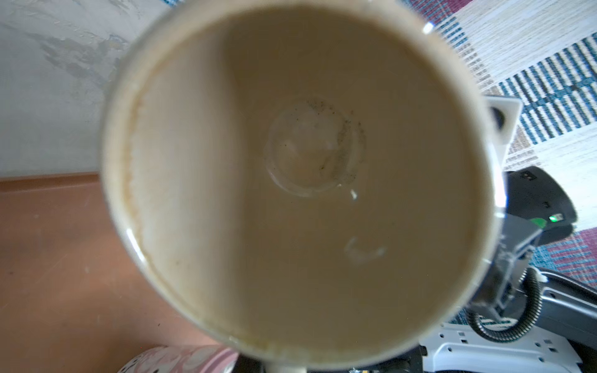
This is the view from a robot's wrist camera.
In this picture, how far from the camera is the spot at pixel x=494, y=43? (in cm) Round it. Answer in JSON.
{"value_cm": 51}
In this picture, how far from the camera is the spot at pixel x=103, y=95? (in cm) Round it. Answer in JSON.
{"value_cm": 25}
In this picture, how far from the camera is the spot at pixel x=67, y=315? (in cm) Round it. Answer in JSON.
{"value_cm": 16}
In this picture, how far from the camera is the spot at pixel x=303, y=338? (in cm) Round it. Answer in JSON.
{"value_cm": 7}
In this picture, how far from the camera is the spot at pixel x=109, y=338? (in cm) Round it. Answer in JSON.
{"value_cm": 18}
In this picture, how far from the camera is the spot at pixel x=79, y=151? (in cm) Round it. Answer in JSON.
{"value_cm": 21}
